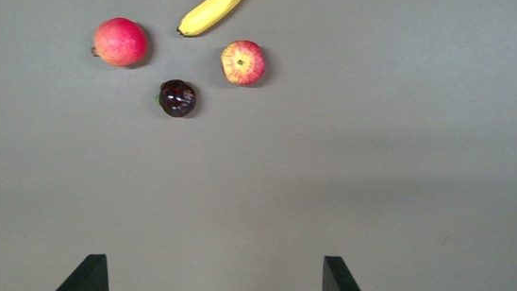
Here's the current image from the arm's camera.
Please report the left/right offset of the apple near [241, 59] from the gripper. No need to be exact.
right 16mm
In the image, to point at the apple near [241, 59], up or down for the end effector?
up
